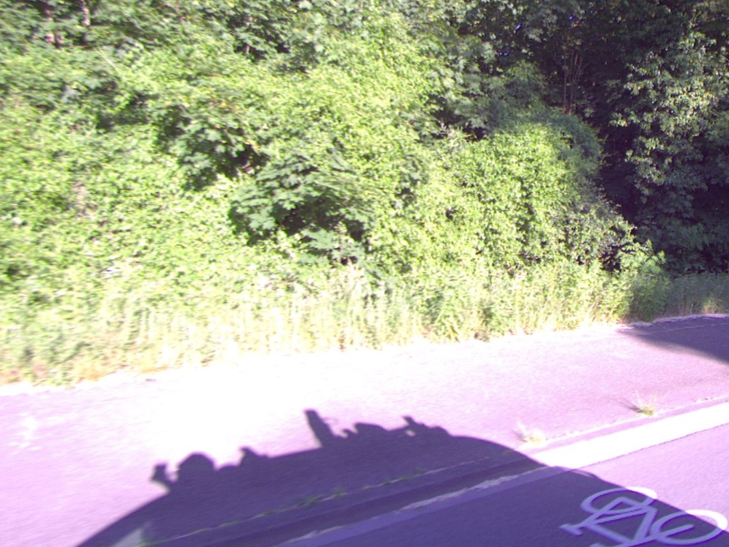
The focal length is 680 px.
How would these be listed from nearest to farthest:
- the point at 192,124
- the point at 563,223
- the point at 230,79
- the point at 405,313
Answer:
1. the point at 405,313
2. the point at 192,124
3. the point at 230,79
4. the point at 563,223

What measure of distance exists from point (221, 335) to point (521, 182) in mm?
6366

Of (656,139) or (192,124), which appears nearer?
(192,124)

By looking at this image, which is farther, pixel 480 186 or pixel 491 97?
pixel 491 97

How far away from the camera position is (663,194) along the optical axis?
47.0 ft

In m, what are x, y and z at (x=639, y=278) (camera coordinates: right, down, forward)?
(4.85, 0.09, 11.43)

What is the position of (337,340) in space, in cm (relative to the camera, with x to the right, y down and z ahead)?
(-28, 72, 784)

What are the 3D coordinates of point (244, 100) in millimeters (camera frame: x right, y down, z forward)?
(-1585, -2246, 9358)

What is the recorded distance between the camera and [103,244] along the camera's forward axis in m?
10.4

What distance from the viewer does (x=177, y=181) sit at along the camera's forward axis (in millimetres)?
10366

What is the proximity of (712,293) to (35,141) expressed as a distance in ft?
36.5

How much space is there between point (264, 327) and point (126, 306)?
1.49m

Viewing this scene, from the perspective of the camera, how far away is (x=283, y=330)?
7.76m

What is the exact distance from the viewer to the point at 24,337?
22.0 ft

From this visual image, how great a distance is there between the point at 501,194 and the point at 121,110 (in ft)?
22.2

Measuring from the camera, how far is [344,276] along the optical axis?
9.08 metres

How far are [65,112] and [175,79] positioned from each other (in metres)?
1.88

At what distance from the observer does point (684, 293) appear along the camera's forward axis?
11.2 meters

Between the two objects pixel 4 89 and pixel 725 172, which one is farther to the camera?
pixel 725 172

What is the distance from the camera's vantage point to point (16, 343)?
6781 millimetres

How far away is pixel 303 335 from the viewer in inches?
310

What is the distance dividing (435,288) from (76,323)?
14.7 ft

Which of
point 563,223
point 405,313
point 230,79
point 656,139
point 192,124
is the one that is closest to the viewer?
point 405,313
